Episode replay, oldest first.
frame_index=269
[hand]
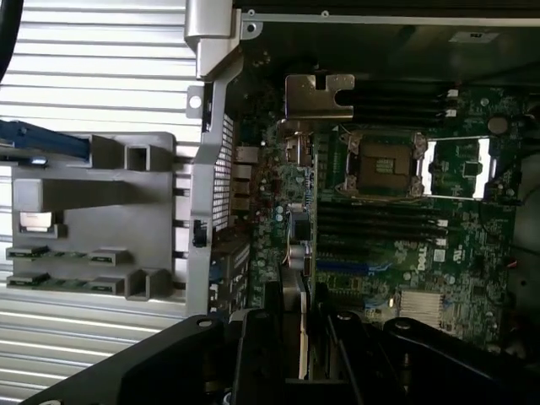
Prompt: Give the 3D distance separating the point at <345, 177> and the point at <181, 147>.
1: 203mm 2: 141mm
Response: 1

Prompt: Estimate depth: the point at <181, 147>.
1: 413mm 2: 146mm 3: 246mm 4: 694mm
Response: 1

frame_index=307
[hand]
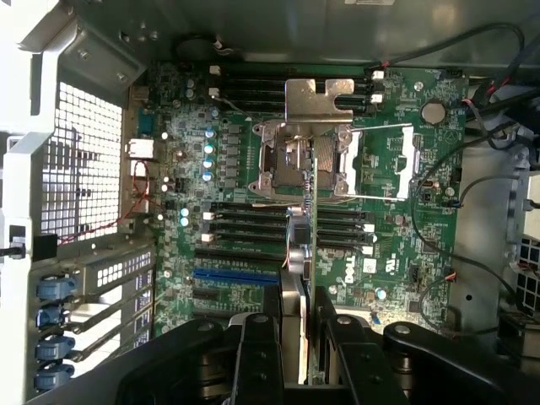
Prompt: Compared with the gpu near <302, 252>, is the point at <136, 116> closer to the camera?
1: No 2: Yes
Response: 1

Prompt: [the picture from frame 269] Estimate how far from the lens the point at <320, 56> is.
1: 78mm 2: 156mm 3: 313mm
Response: 3

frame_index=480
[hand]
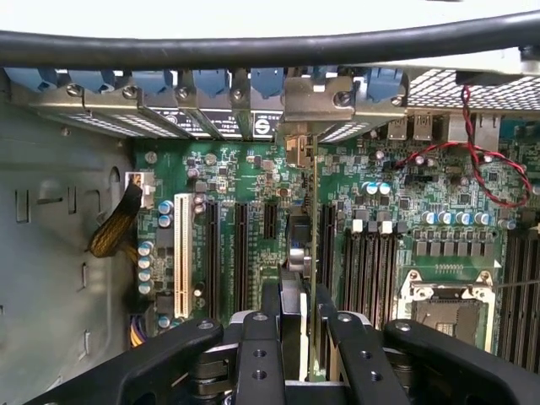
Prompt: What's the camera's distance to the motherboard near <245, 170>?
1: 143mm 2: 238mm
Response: 2

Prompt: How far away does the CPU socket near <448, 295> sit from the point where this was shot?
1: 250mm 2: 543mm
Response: 1

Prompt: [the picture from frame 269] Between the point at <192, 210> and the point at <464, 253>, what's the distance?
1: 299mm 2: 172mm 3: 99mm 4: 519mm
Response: 1

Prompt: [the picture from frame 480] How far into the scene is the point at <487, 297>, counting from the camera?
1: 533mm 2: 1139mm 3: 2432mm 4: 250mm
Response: 4

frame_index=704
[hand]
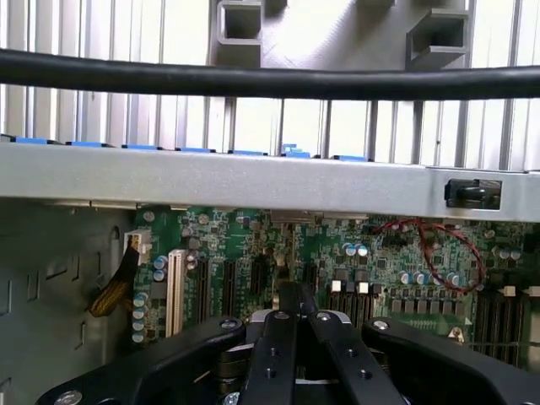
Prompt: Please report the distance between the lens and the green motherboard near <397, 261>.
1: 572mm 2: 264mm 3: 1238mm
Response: 2

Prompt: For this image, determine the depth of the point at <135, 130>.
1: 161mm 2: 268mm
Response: 2

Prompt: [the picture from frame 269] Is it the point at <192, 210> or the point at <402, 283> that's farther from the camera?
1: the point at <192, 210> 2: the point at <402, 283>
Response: 2

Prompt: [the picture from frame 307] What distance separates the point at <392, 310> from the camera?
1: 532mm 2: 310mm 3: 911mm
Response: 2

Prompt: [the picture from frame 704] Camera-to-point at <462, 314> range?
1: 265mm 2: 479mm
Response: 1

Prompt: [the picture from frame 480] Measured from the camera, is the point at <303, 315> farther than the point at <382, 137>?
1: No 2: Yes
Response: 1

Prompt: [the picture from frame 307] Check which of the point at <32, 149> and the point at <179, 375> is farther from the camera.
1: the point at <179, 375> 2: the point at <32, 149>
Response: 2

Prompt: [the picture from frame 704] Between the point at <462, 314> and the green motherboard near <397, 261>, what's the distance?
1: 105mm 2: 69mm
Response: 2

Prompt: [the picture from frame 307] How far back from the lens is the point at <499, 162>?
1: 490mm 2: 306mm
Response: 2

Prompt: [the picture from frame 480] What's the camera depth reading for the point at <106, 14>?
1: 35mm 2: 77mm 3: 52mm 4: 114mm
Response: 2

